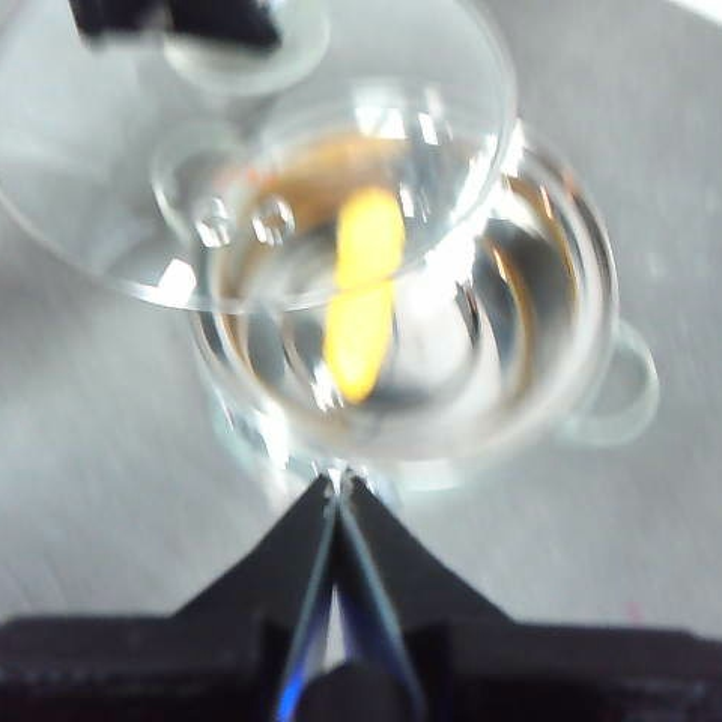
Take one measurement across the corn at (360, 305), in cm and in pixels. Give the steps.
Real size ~ 14.1 cm
Endpoints: (348, 402), (376, 186)
Apparent size = sqrt((376 - 348)**2 + (402 - 186)**2) = 218 px
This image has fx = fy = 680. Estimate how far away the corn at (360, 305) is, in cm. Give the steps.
Depth = focal length * real size / apparent size = 680 * 14.1 / 218 = 44.0 cm
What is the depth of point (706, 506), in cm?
47.3
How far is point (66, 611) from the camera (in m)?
0.426
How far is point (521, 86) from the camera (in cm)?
57.3
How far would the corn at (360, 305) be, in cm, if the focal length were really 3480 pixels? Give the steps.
Depth = focal length * real size / apparent size = 3480 * 14.1 / 218 = 225.1 cm
